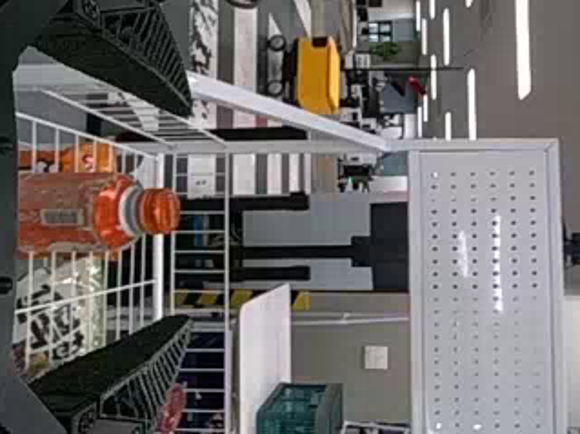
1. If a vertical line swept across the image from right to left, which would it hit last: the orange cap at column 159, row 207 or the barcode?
The barcode.
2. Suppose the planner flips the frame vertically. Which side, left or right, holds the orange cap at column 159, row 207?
Left.
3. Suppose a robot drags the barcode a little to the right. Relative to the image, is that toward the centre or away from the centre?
Toward the centre.
